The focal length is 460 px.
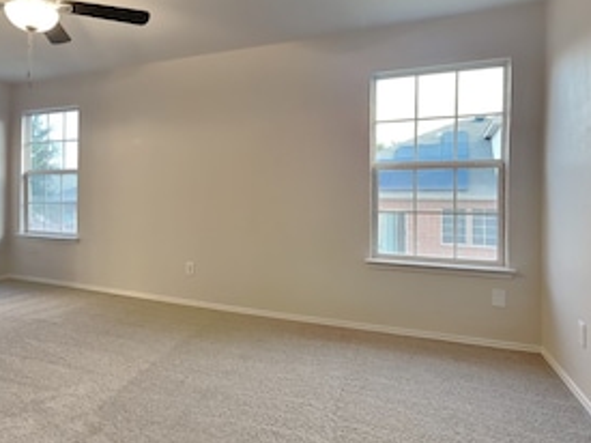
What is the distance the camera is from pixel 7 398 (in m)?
2.22

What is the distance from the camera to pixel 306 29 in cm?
380

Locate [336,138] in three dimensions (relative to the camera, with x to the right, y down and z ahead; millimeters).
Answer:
(254, -716, 4065)

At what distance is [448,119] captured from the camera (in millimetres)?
3943

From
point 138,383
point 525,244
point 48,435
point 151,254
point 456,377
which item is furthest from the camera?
point 151,254

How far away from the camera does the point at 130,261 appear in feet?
15.3

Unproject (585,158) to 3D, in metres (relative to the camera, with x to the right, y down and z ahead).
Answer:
(1.46, -0.36, 2.95)

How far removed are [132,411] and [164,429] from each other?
0.78ft

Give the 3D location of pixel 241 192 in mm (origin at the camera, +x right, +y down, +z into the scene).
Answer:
(-581, -286, 4327)

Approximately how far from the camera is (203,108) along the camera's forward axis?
438 centimetres

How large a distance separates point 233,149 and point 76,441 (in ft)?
9.63

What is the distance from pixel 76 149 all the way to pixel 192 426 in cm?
377

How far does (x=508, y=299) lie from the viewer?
152 inches

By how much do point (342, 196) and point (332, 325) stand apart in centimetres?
109

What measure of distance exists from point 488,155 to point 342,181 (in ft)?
3.44

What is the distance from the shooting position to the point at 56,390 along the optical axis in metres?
2.39

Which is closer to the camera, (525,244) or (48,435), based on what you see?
(48,435)

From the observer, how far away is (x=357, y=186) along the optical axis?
13.3ft

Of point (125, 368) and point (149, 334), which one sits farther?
point (149, 334)

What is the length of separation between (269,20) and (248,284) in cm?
231

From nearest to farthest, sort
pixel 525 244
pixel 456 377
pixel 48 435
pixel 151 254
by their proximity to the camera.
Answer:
1. pixel 48 435
2. pixel 456 377
3. pixel 525 244
4. pixel 151 254

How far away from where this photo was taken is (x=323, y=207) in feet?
13.5
